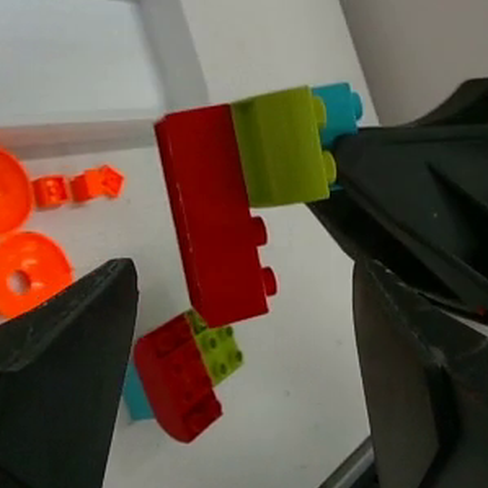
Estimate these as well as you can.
1. Turn the picture upside down. Is the lime green brick at (286, 168) now to the right or left of the translucent orange round lego at (25, 268)?
(1) right (2) left
2
2. An arm moving in from the image's left side grabs the first object it reaches horizontally. Which is it, the translucent orange round lego at (25, 268) or the lime green brick at (286, 168)?
(1) the lime green brick (2) the translucent orange round lego
2
3. Is it correct to say that the translucent orange round lego at (25, 268) sits nearer to the camera than the lime green brick at (286, 168)?
(1) yes (2) no
2
4. If the lime green brick at (286, 168) and the translucent orange round lego at (25, 268) were towed in a line straight toward the camera, would the lime green brick at (286, 168) be in front?
(1) no (2) yes
2
